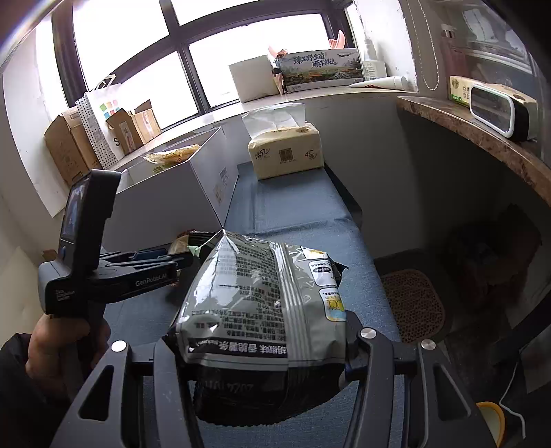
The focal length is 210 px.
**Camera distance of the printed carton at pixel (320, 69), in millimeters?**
565 millimeters

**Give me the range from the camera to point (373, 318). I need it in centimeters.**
16.4 centimeters

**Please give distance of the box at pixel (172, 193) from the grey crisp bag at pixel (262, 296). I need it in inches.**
9.7 inches

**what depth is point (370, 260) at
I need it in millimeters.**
215 millimeters

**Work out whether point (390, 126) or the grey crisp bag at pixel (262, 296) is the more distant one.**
Point (390, 126)

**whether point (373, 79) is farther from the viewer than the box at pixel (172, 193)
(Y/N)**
Y

